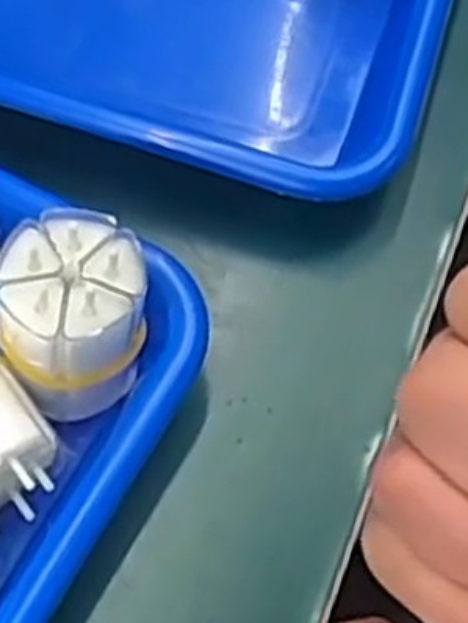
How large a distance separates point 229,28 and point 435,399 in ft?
0.71

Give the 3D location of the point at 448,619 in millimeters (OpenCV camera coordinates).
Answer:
(43, 63, 224)

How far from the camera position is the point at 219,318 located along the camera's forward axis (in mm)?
335

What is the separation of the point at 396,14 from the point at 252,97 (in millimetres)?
69

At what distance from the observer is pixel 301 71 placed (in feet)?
1.23

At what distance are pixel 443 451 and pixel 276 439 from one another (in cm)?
10.8

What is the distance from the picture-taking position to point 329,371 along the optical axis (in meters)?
0.33

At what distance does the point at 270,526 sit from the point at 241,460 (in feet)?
0.07

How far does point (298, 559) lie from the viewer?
30.3 centimetres

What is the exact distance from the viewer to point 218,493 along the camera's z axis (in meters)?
0.31

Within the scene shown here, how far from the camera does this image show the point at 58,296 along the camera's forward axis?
26.9 cm

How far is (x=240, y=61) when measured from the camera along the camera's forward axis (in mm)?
378

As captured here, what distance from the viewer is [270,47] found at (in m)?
0.38

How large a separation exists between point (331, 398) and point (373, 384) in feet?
0.05

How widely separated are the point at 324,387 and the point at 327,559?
0.05 metres

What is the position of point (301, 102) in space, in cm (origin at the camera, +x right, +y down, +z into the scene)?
(2.3, -7.2, 36.7)

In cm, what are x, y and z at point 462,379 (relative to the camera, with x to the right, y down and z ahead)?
(4.5, 1.3, 21.5)

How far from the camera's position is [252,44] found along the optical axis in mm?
383
